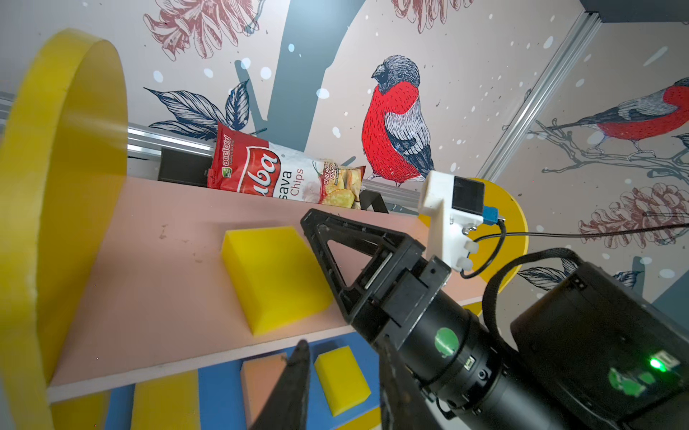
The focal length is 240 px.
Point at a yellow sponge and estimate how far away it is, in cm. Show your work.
Pixel: (278, 280)
Edges: (258, 228), (295, 321)
Apparent size = √((295 − 258)² + (321 − 228)²) = 100 px
Real size ≈ 8.5 cm
Distance from the camera = focal length × real size ÷ apparent size = 240 × 8.5 ÷ 100 = 20.4 cm
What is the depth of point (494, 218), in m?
0.199
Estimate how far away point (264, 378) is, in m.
0.373
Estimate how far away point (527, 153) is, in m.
0.675
